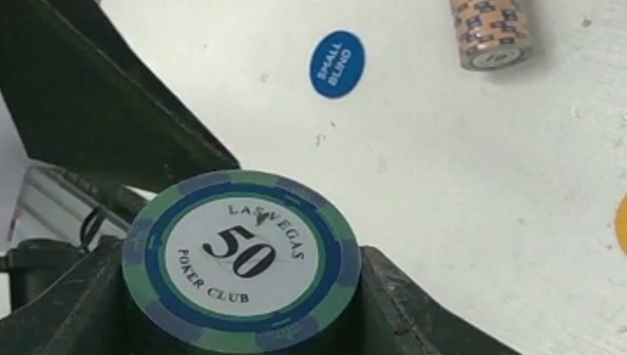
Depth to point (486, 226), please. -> around 17.8 inches
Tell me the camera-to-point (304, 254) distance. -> around 5.0 inches
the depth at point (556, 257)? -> around 16.6 inches
